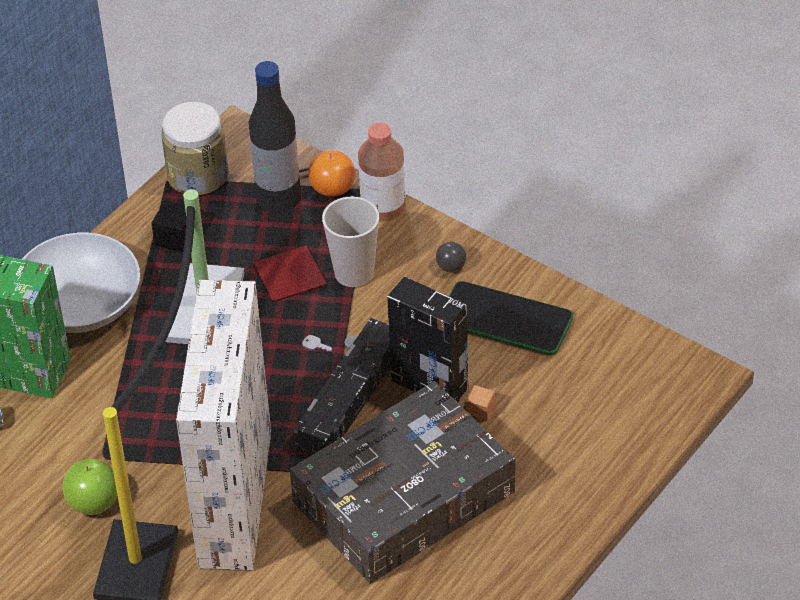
what is distance of the bowl at (90, 278) to the camera
Report lengths in feet.
Approx. 11 feet.
what is distance of the box at (402, 481) to the camera
Report lengths in feet.
Approx. 10 feet.
what is distance of pixel (568, 330) to the camera
Report lengths in feet.
Approx. 11 feet.
what is distance of the bottle at (273, 144) to the camera
Report lengths in feet.
Approx. 11 feet.
